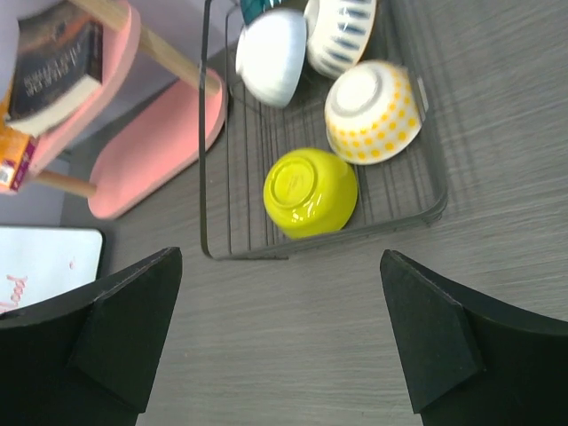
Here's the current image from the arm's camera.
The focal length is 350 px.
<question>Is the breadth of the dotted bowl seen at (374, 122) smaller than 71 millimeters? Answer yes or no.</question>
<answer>No.</answer>
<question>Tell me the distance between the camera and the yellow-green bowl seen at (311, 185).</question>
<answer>361 millimeters.</answer>
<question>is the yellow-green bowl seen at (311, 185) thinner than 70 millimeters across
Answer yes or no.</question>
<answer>No.</answer>
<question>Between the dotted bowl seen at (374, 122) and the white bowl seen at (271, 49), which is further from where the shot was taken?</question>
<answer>The white bowl.</answer>
